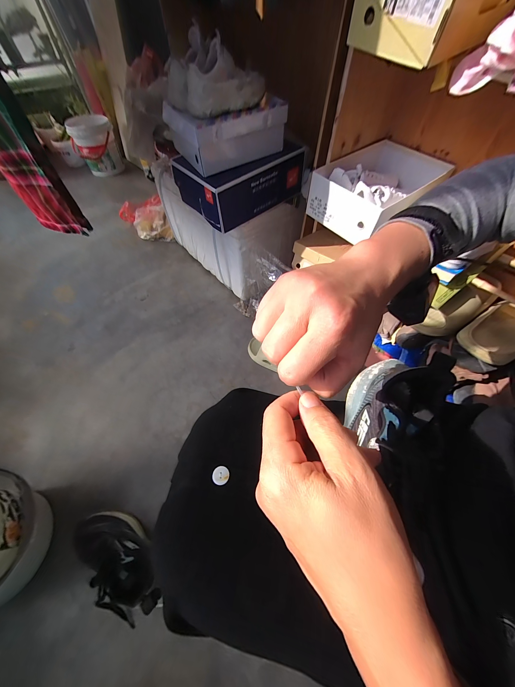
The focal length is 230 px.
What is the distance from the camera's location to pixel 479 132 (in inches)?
19.65

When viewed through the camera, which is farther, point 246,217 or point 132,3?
point 132,3

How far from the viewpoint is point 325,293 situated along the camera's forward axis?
5.49 inches

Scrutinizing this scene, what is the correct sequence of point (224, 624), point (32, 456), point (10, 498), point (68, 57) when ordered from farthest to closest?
point (68, 57) > point (32, 456) > point (10, 498) > point (224, 624)

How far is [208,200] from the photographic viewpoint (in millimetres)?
594

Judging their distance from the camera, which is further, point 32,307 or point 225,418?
point 32,307

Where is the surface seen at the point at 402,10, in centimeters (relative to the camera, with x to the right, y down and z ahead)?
(21.3, -49.0, 34.0)

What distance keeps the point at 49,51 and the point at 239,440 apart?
2.472 meters

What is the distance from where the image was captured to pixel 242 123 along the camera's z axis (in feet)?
1.723

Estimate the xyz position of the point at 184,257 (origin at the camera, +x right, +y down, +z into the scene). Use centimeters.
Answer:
(-34.7, -41.0, 109.8)

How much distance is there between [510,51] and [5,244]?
68.47 inches

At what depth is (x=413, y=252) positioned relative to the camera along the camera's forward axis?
0.186 m

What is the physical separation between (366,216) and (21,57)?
2.397 metres

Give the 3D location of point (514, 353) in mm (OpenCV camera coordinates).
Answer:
(530, 21, 476)

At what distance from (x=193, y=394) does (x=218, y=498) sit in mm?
539

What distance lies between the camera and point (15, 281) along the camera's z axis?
1096 mm

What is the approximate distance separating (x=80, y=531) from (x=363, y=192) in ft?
3.265

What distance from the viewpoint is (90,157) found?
135.5cm

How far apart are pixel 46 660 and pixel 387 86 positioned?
1.408m

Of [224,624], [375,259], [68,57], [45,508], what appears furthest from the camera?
[68,57]

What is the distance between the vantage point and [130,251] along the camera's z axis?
112.6 centimetres

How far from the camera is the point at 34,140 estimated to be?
439mm

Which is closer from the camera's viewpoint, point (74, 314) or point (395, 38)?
point (395, 38)
